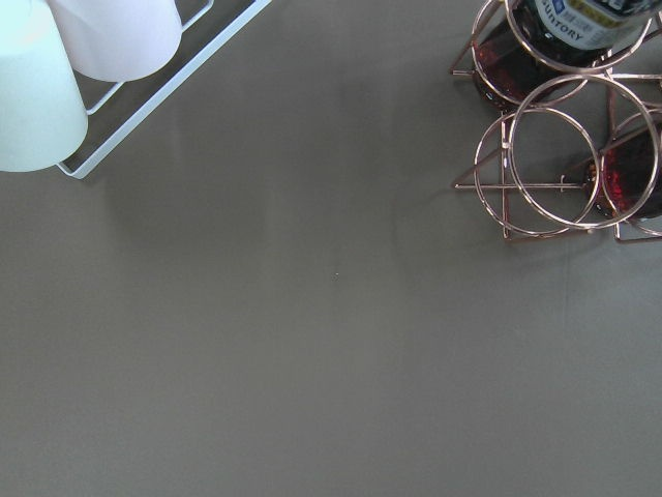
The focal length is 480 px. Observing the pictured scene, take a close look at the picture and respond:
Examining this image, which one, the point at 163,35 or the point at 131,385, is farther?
the point at 131,385

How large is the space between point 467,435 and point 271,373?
15.4 cm

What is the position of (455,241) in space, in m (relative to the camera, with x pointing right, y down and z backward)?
(0.095, -0.007, -0.367)

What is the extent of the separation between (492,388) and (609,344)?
9.7cm

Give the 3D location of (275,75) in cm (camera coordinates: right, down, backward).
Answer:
(-4.3, -13.4, -36.7)

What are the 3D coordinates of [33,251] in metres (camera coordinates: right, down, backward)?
(-0.222, 0.000, -0.358)

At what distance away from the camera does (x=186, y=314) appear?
0.360 m

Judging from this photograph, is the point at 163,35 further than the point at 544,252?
No

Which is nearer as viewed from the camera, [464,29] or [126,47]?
[126,47]

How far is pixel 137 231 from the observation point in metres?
0.360

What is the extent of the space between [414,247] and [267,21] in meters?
0.207

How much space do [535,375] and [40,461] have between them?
374 mm

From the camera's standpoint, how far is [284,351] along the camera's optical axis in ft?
1.183

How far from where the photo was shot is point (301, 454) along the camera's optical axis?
358 millimetres

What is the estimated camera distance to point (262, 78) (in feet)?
1.202

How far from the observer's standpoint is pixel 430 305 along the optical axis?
0.365m

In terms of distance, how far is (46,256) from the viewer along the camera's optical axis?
35.8cm

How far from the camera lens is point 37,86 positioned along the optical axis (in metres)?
0.241

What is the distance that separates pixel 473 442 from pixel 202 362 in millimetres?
212

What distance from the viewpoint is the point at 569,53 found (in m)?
0.291

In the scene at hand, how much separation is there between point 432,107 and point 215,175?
0.174 metres
